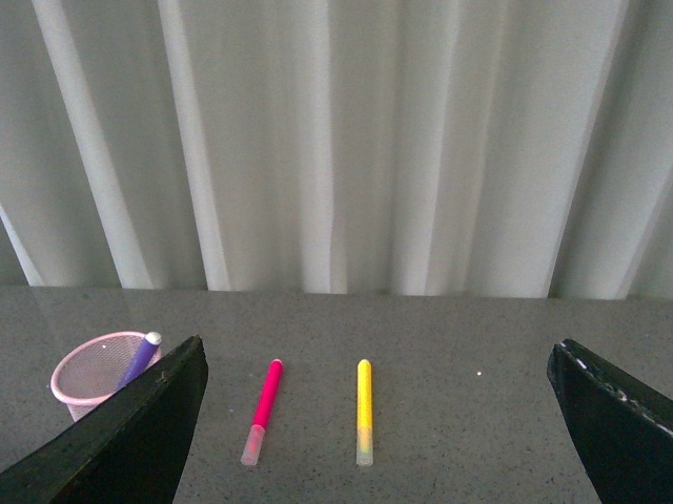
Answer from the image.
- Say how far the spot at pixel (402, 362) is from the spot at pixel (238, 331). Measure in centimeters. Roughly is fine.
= 22
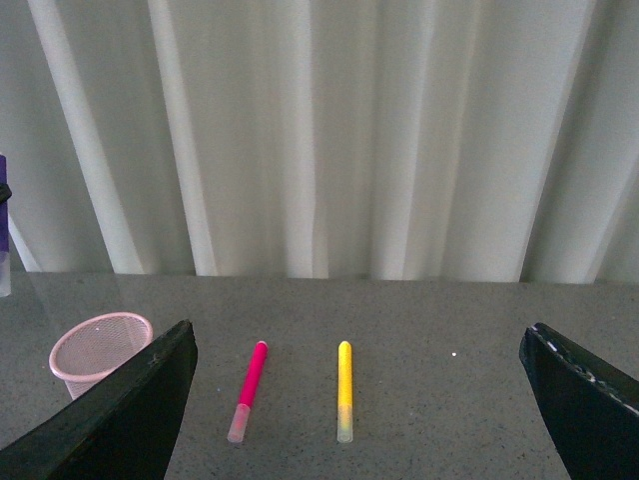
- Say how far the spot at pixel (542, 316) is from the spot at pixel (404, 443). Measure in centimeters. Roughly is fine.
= 31
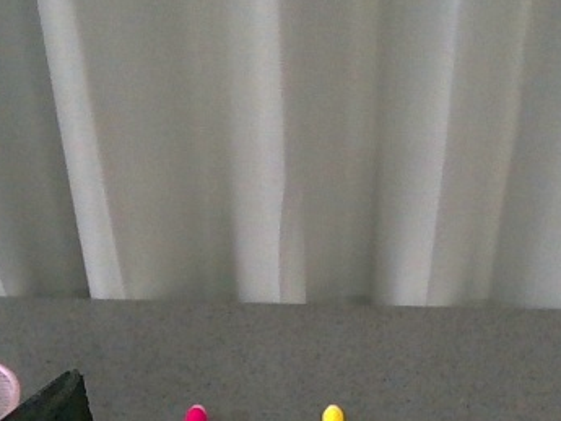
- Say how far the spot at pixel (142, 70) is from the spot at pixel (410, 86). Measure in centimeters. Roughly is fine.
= 23
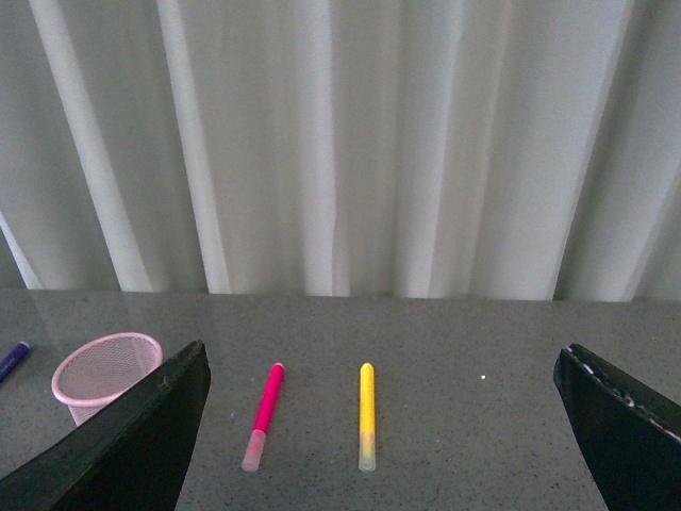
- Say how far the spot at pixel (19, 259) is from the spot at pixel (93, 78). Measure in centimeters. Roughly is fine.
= 32
